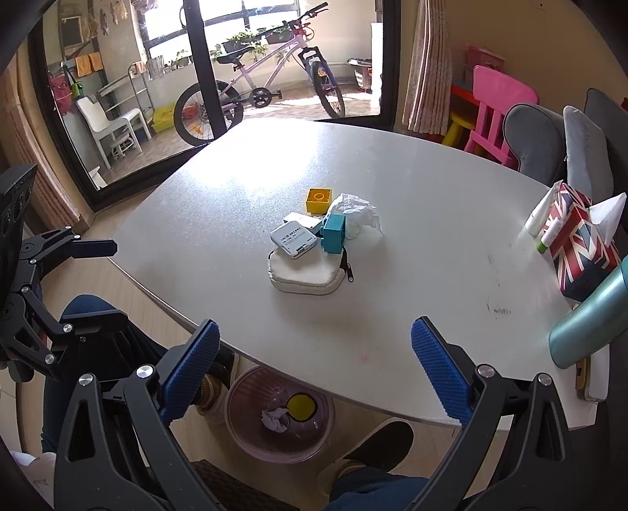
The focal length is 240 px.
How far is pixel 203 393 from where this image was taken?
450mm

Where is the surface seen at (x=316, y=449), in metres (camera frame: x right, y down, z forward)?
(0.004, 0.343, 0.325)

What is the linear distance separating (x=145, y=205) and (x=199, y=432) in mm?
616

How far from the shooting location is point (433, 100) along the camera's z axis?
102.8 centimetres

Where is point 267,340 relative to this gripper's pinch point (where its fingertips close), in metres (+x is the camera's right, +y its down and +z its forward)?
(-0.048, 0.049, 0.099)

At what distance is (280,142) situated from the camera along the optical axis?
49.3 cm

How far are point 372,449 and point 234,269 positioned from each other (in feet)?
1.680

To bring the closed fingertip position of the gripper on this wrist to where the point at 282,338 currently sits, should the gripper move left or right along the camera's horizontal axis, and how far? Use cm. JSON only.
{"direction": "left", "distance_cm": 3.3}

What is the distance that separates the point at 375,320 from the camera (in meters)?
0.233

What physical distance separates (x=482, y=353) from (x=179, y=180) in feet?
1.929

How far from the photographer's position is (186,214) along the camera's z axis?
36.4cm

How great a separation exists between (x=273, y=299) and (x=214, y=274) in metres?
0.087

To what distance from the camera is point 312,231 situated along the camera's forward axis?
11.30 inches

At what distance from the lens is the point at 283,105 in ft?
6.466

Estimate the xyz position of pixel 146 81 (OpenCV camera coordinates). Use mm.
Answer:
(-1965, -2037, 1747)

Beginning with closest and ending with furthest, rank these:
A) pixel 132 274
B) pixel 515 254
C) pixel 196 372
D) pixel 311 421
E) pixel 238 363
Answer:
1. pixel 196 372
2. pixel 515 254
3. pixel 132 274
4. pixel 311 421
5. pixel 238 363

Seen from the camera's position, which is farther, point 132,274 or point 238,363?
point 238,363

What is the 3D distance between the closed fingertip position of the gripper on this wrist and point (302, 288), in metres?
0.122

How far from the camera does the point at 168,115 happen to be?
2055mm

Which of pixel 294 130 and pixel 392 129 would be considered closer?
pixel 294 130

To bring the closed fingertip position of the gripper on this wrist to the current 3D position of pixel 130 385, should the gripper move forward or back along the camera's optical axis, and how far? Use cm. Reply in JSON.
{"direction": "back", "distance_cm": 7.4}

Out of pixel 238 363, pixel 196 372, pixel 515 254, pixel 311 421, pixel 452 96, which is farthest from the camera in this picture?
pixel 452 96

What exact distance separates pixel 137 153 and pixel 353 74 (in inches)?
96.44

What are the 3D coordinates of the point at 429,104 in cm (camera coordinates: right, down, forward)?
(64.5, -84.3, 105.4)

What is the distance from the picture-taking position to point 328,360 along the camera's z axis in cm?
21.2

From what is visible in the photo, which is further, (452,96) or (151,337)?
(452,96)

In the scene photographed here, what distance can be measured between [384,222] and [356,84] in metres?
2.633
